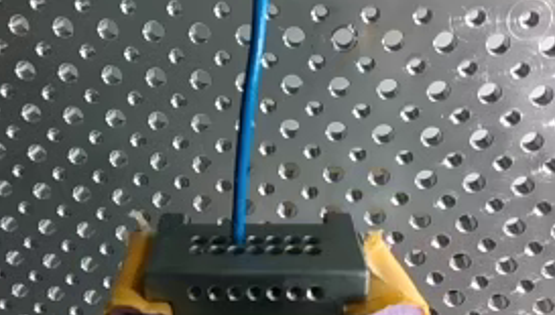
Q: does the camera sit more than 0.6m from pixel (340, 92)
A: no
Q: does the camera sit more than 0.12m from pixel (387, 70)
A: yes
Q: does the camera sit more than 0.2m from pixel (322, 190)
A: yes
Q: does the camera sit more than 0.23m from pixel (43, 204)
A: yes
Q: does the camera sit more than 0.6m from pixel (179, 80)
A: no
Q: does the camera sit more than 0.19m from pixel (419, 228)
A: yes
